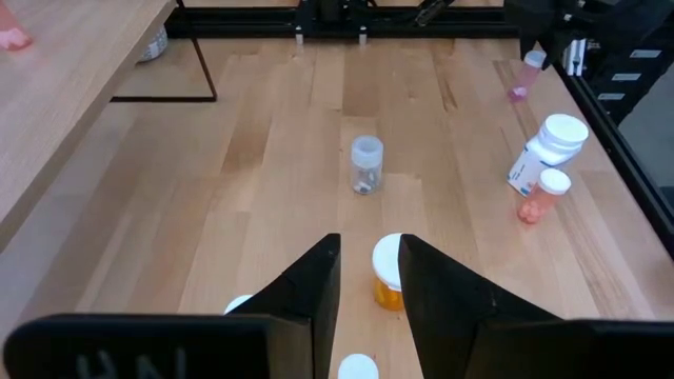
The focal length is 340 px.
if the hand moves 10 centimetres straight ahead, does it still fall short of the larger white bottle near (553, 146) Yes.
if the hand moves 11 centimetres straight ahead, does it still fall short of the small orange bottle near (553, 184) Yes.
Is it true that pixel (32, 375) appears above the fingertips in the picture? No.
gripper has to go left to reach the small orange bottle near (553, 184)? No.
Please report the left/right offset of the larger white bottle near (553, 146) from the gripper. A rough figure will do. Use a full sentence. Centering the tool tip on the larger white bottle near (553, 146) calls for a sideways translation of 19 centimetres to the right.
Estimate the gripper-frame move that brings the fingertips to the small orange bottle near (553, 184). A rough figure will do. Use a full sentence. In the end effector's own frame, reaching the small orange bottle near (553, 184) takes a move of 19 centimetres to the right, 4 centimetres down and 20 centimetres forward.
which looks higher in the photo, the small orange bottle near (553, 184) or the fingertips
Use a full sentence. In the photo, the small orange bottle near (553, 184) appears higher than the fingertips.
